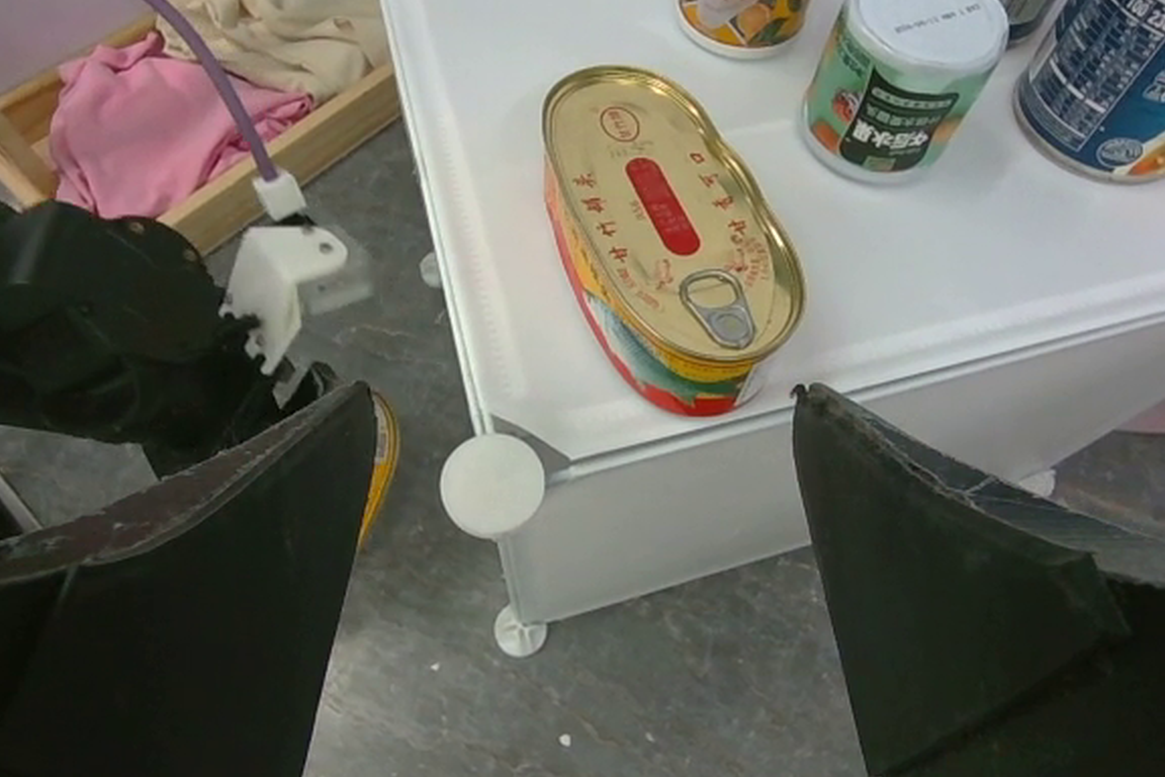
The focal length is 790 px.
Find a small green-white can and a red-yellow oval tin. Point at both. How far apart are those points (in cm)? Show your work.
Small green-white can: at (917, 45), depth ≈ 30.4 cm
Red-yellow oval tin: at (682, 268), depth ≈ 27.7 cm
Offset across the image ≈ 12.9 cm
Depth offset = 30.4 − 27.7 = 2.7 cm
Total distance = √(offset across the image² + depth offset²) = √(12.9² + 2.7²) = 13.2 cm
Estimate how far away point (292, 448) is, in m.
0.111
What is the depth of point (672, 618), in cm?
54.9
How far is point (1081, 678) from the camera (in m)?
0.064
